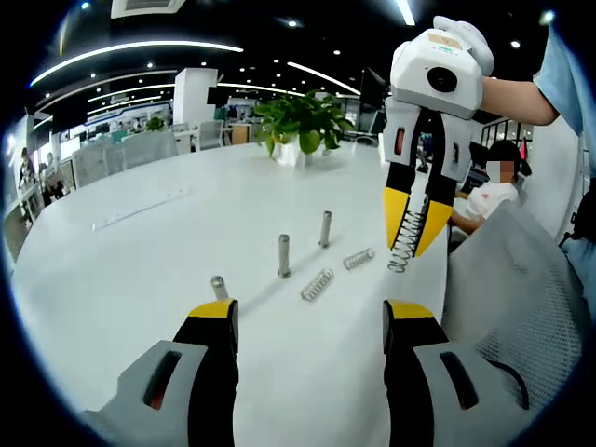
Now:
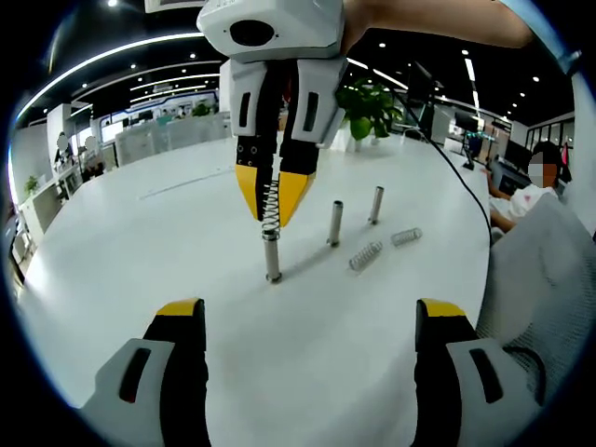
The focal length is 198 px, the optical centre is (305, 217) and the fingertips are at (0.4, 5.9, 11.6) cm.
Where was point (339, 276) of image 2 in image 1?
[293, 307]
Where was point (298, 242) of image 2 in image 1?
[249, 277]
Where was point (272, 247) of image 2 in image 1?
[220, 292]
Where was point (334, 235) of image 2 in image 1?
[284, 266]
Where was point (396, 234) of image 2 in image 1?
[348, 257]
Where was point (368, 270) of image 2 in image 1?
[322, 298]
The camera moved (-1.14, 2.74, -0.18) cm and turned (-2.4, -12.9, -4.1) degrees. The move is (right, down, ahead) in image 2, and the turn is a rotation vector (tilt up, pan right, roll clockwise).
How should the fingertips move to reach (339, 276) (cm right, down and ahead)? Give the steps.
Same point in image 1: (293, 307)
Lens distortion: too large to triangulate
Depth by eye: about 20.1 cm
Right of the camera: about 3.5 cm
Down from the camera: about 6.2 cm
Offset = (right, down, depth) - fingertips = (3.5, 6.2, 20.1) - (0.4, 5.9, 11.6) = (3.1, 0.3, 8.5) cm
Would the fingertips close on that exact spot? no
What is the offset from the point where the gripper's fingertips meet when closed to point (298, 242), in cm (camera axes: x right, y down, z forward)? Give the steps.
Same point in image 1: (249, 277)
Lens distortion: too large to triangulate
Depth by eye: about 24.8 cm
Right of the camera = (x - centre x) * depth / focal length = (298 - 305) * 24.8 / 198 = -0.9 cm
Down from the camera = (y - centre y) * depth / focal length = (242 - 217) * 24.8 / 198 = 3.1 cm
Offset = (right, down, depth) - fingertips = (-0.9, 3.1, 24.8) - (0.4, 5.9, 11.6) = (-1.3, -2.8, 13.2) cm
Would the fingertips close on that exact spot? no
